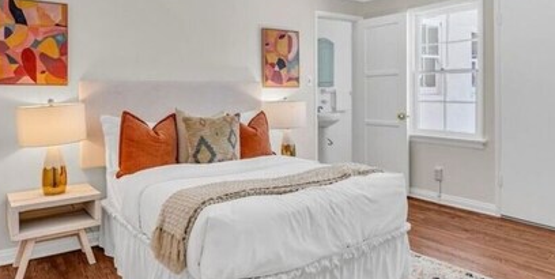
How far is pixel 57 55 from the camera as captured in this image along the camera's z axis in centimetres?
327

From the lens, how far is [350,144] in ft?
18.9

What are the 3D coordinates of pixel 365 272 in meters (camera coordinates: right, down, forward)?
(0.49, 0.73, 2.47)

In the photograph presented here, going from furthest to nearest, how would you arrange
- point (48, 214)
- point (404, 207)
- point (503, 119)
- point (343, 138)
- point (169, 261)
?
1. point (343, 138)
2. point (503, 119)
3. point (48, 214)
4. point (404, 207)
5. point (169, 261)

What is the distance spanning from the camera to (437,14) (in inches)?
181

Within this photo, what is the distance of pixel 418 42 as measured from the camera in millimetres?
4776

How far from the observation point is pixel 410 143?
194 inches

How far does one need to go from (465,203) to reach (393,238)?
2.17 metres

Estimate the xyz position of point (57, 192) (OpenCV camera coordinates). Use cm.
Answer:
(-151, 36, 310)

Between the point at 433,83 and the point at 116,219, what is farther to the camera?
the point at 433,83

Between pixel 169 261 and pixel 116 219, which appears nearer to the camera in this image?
pixel 169 261

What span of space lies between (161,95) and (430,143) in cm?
284

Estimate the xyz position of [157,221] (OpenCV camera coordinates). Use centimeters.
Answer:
(-61, 41, 227)

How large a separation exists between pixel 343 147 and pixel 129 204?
3.65 metres

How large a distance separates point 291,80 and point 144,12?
5.49 feet

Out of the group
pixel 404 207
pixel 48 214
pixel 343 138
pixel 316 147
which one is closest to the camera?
pixel 404 207

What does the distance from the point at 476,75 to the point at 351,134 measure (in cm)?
180

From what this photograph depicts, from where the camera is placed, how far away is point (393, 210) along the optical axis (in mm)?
2595

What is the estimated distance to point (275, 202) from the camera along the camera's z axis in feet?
6.98

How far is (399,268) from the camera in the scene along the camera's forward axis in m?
2.67

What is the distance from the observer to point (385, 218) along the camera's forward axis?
2543mm

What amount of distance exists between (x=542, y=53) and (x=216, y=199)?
126 inches

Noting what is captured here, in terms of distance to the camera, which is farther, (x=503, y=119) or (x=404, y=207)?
(x=503, y=119)
